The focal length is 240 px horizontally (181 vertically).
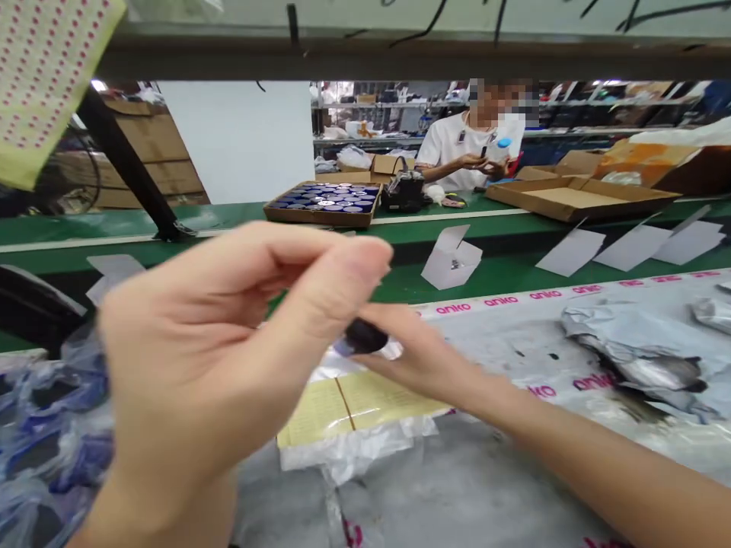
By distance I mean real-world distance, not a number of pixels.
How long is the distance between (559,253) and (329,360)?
0.558 metres

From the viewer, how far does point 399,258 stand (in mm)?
835

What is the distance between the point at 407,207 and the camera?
82.6 cm

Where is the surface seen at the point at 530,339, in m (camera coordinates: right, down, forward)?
(0.246, 0.134, 0.414)

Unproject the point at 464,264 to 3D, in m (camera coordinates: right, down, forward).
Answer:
(0.186, -0.025, 0.499)

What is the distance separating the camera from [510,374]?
0.361m

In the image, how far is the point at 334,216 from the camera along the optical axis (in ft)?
2.176

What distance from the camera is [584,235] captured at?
56.7 centimetres

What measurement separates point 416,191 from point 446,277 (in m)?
0.476

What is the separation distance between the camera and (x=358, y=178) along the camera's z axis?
1.830 m

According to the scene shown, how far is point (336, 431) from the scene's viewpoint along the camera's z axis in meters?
0.264

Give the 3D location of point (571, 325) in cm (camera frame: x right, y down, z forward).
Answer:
(30.1, 10.2, 41.4)

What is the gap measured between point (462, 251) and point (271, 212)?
1.736 ft

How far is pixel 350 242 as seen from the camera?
0.066 meters

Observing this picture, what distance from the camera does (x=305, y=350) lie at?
0.200 ft
